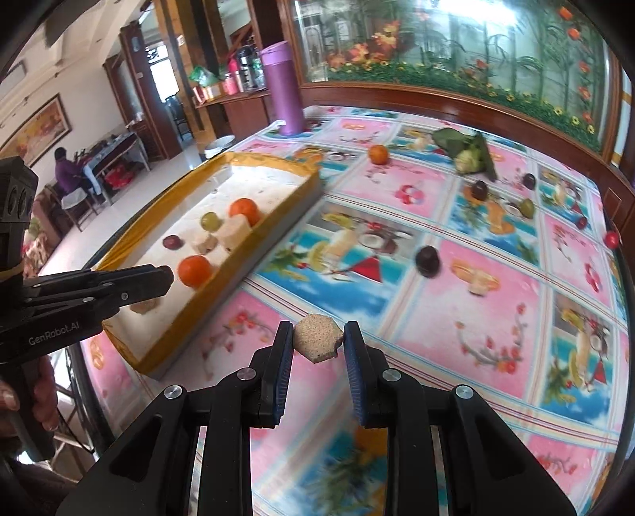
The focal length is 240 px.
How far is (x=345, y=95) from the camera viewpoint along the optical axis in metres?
1.097

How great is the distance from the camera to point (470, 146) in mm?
277

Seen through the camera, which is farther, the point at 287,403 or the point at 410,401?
the point at 287,403

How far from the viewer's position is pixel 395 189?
289 mm

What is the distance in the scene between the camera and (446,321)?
0.172 meters

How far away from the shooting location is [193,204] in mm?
332

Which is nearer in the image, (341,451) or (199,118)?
(341,451)

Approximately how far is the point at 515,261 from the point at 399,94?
113.5 cm

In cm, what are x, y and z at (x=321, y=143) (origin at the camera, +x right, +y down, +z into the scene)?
(1.1, -23.0, 42.1)

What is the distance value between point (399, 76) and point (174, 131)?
3522mm

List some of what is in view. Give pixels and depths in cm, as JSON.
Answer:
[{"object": "tray", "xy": [278, 234], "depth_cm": 25.0}, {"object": "purple flask", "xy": [283, 91], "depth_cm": 40.7}, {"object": "tan spongy chunk", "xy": [317, 343], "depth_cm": 10.7}, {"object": "dark fruit", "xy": [427, 260], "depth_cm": 18.9}]

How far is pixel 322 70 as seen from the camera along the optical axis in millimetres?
1097

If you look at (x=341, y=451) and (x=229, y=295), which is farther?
(x=229, y=295)

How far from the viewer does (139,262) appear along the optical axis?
0.274m

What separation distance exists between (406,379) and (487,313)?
14.9 centimetres

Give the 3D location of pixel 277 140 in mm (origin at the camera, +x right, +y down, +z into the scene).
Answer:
(-82, -267, 471)

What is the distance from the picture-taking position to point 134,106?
256.3cm

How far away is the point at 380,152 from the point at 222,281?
279mm
